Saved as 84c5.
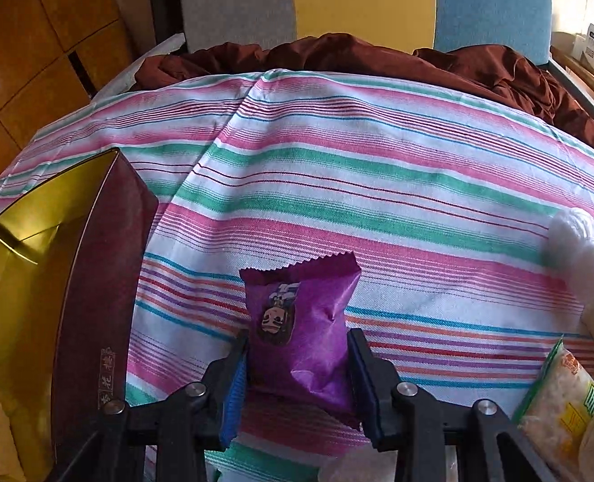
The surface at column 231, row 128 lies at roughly 22.0cm from the camera.
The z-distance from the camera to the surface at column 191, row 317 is 13.4cm.
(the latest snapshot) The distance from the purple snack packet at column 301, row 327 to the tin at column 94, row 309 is 10.2cm.
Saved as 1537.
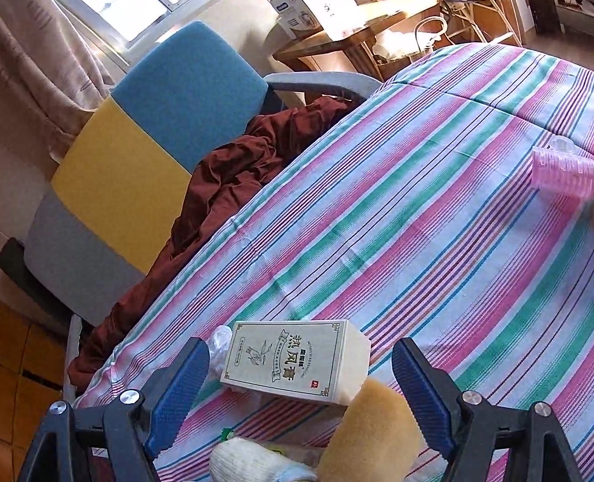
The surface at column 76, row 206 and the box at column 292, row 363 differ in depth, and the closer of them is the box at column 292, row 363.
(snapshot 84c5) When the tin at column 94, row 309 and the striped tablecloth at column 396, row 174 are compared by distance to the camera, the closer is the tin.
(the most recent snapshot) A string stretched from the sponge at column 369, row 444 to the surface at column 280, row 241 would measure 22.6cm.
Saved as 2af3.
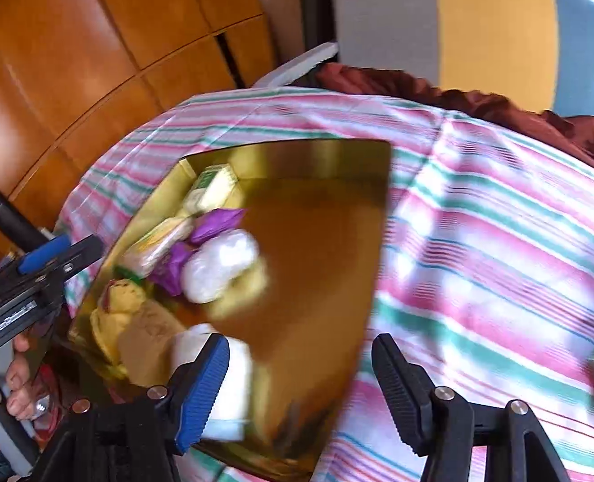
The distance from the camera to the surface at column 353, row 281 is 20.7cm.
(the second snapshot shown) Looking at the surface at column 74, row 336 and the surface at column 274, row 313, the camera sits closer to the surface at column 274, row 313.
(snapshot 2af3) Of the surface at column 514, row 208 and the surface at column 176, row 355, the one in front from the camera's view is the surface at column 176, row 355.
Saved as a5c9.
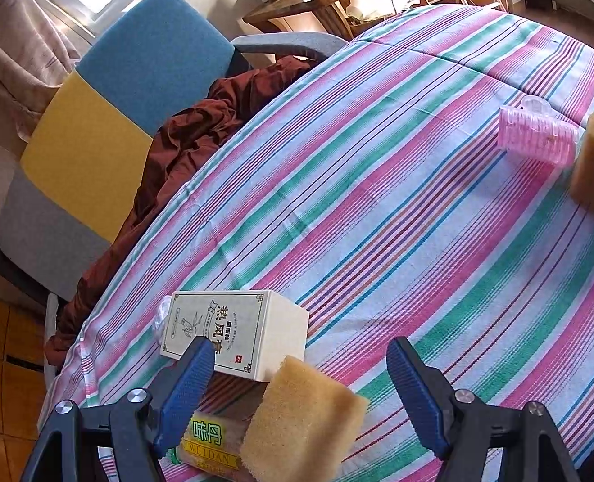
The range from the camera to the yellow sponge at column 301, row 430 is 10.0cm.
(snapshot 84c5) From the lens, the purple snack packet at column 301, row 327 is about 8.4cm away.
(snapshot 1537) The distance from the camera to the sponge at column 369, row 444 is 9.7cm.
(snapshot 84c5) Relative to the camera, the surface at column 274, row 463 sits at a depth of 9.0cm.
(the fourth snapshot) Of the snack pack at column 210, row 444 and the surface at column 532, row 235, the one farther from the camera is the snack pack at column 210, row 444.
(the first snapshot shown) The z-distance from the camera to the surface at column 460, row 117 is 20.5cm.
